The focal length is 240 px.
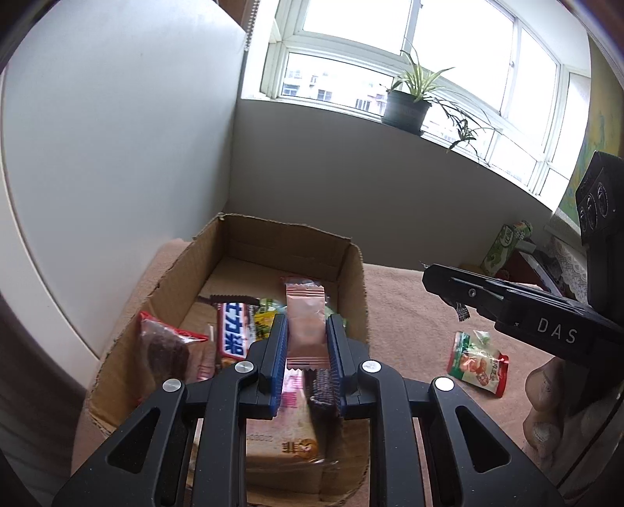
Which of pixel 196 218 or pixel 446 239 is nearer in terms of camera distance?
pixel 196 218

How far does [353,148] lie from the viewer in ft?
2.044

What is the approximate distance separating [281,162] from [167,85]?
453 mm

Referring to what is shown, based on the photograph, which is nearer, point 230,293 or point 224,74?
point 230,293

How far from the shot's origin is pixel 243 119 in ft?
1.838

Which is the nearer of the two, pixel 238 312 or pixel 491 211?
pixel 238 312

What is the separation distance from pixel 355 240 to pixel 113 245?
0.723 meters

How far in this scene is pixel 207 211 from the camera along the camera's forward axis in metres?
0.514

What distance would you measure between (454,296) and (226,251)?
0.257 metres

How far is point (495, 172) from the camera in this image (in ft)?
2.125

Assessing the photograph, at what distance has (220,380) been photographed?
6.9 cm

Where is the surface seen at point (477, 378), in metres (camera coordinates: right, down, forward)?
(0.196, 0.138, 0.200)

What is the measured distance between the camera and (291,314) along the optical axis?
0.404ft

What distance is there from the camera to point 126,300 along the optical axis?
21.8 cm

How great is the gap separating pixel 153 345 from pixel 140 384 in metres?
0.046

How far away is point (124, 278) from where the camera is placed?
0.701ft

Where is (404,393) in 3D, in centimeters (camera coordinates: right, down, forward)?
(3.1, 4.3, 6.3)
